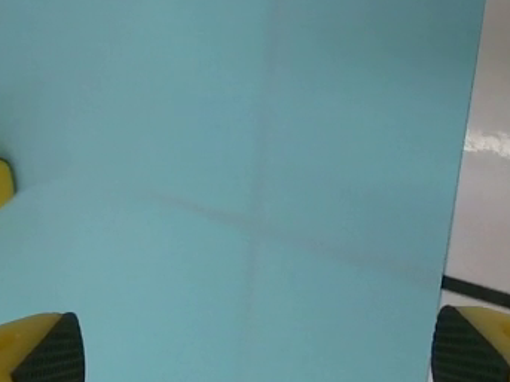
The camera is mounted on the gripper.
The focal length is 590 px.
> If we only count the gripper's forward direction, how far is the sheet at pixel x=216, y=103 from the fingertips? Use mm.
Still 105mm.
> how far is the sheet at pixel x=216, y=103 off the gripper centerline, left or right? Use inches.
For the sheet at pixel x=216, y=103: 0.5in left.
